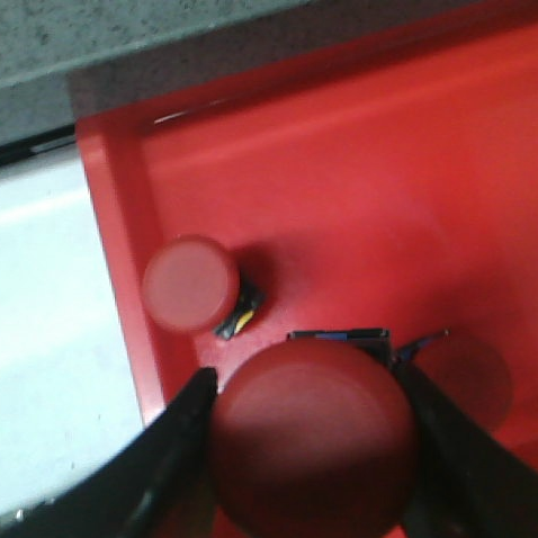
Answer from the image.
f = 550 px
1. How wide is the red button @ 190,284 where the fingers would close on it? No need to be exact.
approx. 0.04 m
